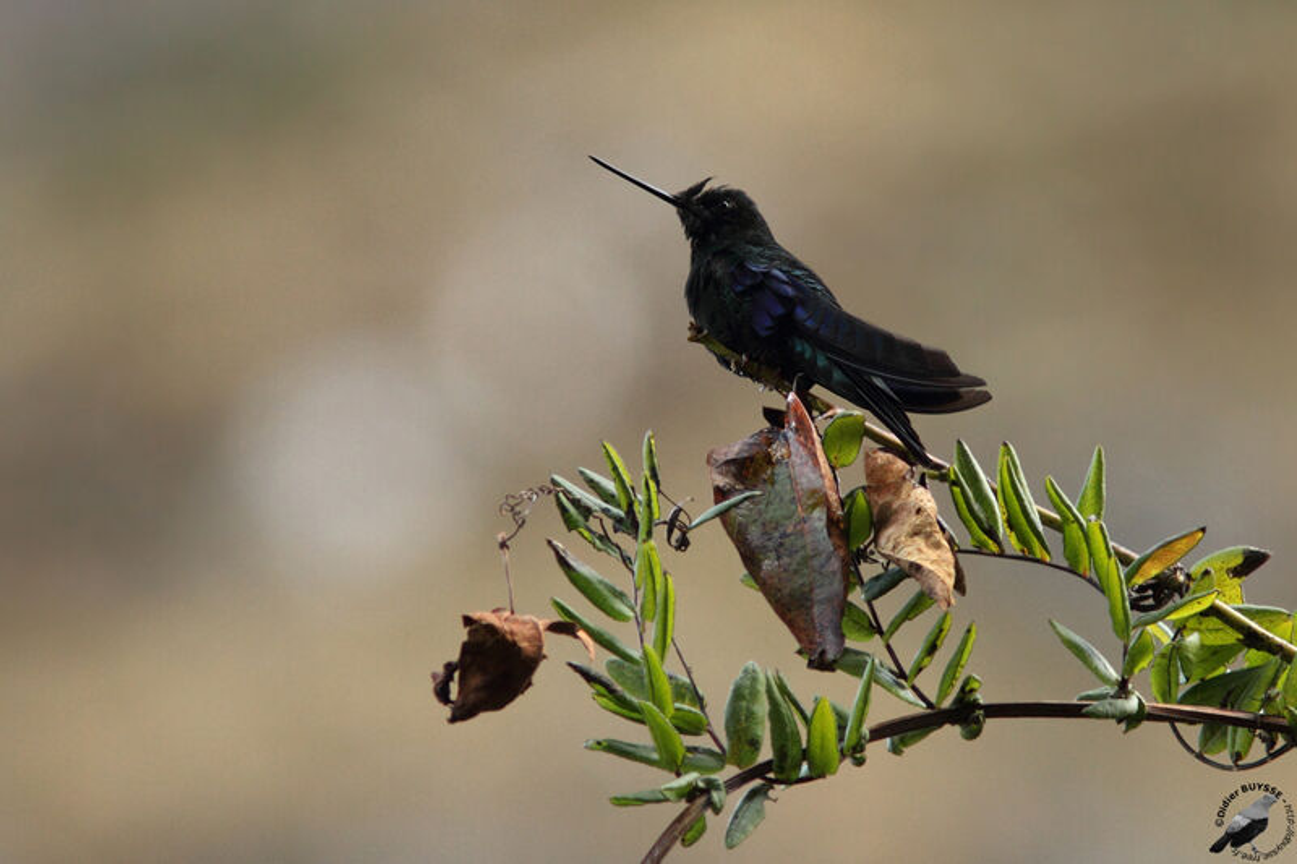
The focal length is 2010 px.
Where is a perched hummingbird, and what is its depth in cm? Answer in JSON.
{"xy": [801, 318], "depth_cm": 72.8}
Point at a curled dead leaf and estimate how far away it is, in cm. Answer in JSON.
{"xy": [788, 527], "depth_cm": 52.9}
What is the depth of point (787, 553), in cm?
52.6
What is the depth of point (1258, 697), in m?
0.544
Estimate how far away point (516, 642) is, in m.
0.517
